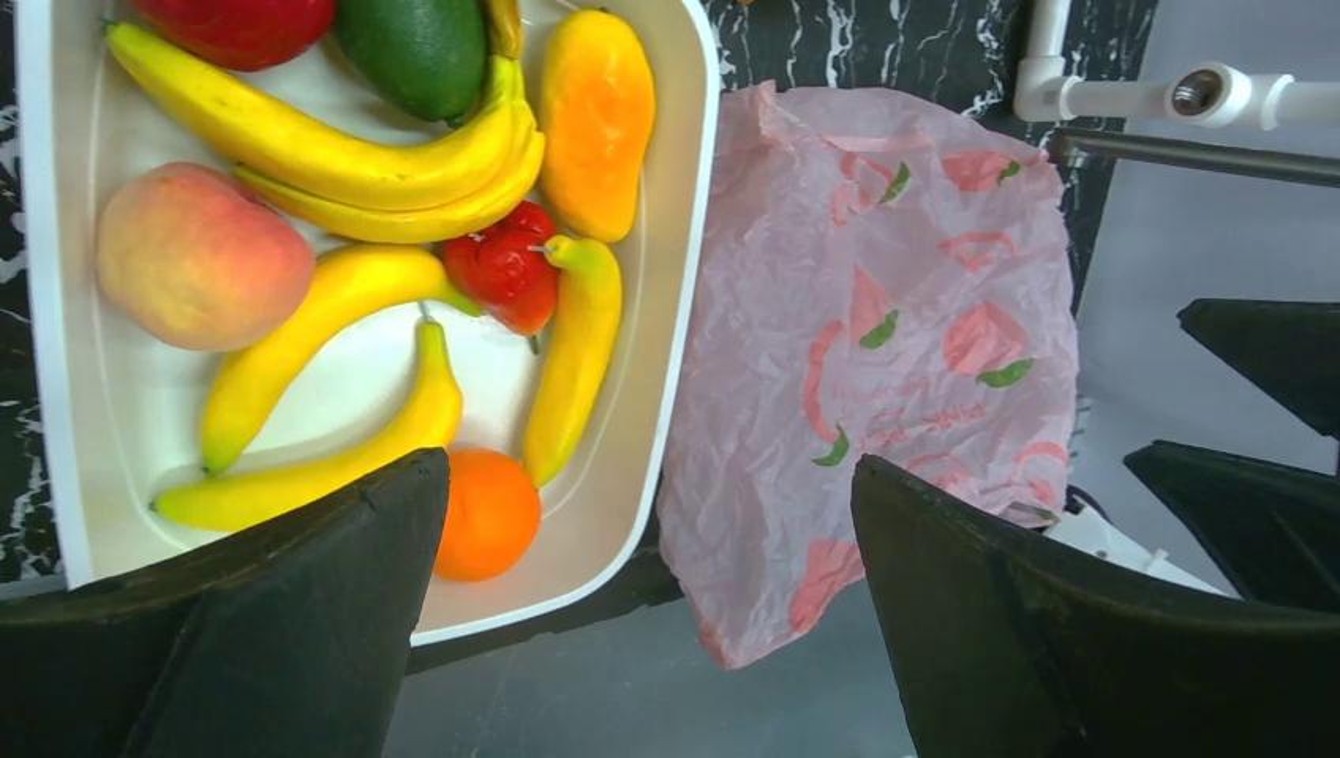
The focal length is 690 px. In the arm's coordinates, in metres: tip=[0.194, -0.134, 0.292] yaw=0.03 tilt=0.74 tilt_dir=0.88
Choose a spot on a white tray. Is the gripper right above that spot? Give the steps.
White tray: pixel (124, 382)
Where the gripper would land: (405, 280)
Error right in the picture ~ -0.127 m
Error up in the picture ~ -0.034 m
Picture right, in the arm's axes = (cos(yaw), sin(yaw)) = (cos(0.03), sin(0.03)) = (1.000, 0.030)
Picture up, in the arm's axes = (-sin(yaw), cos(yaw)) = (-0.030, 1.000)
Move = error right * picture right + error up * picture up = -0.127 * (1.000, 0.030) + (-0.034) * (-0.030, 1.000) = (-0.126, -0.038) m
Goal = tip + move = (0.194, -0.134) + (-0.126, -0.038) = (0.068, -0.172) m
Distance to move = sqrt((-0.126)**2 + (-0.038)**2) = 0.132 m
Lined up (within 0.02 m)? 0.132 >= 0.02, so no
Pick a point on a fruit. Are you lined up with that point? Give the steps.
Fruit: pixel (203, 259)
Where the gripper would land: (405, 280)
Error right in the picture ~ -0.083 m
Error up in the picture ~ 0.026 m
Picture right, in the arm's axes = (cos(yaw), sin(yaw)) = (cos(0.03), sin(0.03)) = (1.000, 0.030)
Picture up, in the arm's axes = (-sin(yaw), cos(yaw)) = (-0.030, 1.000)
Move = error right * picture right + error up * picture up = -0.083 * (1.000, 0.030) + 0.026 * (-0.030, 1.000) = (-0.084, 0.024) m
Goal = tip + move = (0.194, -0.134) + (-0.084, 0.024) = (0.110, -0.110) m
Distance to move = sqrt((-0.084)**2 + 0.024**2) = 0.087 m
Lined up (within 0.02 m)? 0.087 >= 0.02, so no
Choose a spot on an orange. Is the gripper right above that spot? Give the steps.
Orange: pixel (490, 528)
Where the gripper would land: (405, 280)
Error right in the picture ~ 0.021 m
Error up in the picture ~ -0.132 m
Picture right, in the arm's axes = (cos(yaw), sin(yaw)) = (cos(0.03), sin(0.03)) = (1.000, 0.030)
Picture up, in the arm's axes = (-sin(yaw), cos(yaw)) = (-0.030, 1.000)
Move = error right * picture right + error up * picture up = 0.021 * (1.000, 0.030) + (-0.132) * (-0.030, 1.000) = (0.025, -0.131) m
Goal = tip + move = (0.194, -0.134) + (0.025, -0.131) = (0.219, -0.265) m
Distance to move = sqrt(0.025**2 + (-0.131)**2) = 0.133 m
Lined up (within 0.02 m)? 0.133 >= 0.02, so no
